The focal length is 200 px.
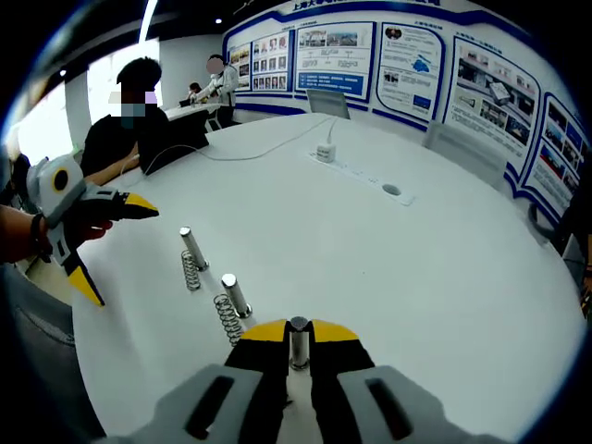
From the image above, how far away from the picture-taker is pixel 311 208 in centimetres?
29.6

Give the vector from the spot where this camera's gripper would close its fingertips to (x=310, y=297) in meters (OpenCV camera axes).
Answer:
(0.007, 0.007, 0.061)

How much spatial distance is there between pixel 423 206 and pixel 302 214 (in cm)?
23.8

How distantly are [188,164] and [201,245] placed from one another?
313 millimetres

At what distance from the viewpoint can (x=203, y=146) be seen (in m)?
0.52

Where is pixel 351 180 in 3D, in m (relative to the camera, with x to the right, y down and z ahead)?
(0.103, -0.094, 0.370)

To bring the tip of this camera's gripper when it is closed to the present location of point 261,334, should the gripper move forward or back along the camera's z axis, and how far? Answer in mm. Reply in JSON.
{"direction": "back", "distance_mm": 45}

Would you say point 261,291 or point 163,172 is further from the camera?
point 163,172

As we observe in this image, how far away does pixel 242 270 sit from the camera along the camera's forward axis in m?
0.21

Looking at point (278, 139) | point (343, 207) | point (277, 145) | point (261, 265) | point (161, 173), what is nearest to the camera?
point (261, 265)

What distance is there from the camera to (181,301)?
0.17m

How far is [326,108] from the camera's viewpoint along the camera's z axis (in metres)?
1.32

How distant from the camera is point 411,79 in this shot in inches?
48.12

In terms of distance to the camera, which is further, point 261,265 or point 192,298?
point 261,265

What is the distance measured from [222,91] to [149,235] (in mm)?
2441

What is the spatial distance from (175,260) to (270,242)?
12.7cm

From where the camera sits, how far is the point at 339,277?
20.6 centimetres

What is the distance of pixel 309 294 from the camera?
0.621ft

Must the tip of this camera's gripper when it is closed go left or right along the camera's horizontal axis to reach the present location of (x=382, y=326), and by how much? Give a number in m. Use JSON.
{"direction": "right", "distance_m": 0.077}

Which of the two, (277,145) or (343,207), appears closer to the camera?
(343,207)

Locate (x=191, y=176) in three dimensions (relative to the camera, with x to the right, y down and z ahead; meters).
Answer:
(-0.237, -0.115, 0.372)

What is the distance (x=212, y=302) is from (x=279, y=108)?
3.19 meters

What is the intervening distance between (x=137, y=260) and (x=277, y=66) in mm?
3256

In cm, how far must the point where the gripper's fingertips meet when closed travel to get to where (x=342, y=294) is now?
7.6

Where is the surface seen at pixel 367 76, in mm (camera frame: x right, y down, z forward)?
(726, -1629, 1526)

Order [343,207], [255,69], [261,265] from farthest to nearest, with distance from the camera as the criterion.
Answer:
[255,69]
[343,207]
[261,265]

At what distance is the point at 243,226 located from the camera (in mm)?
259
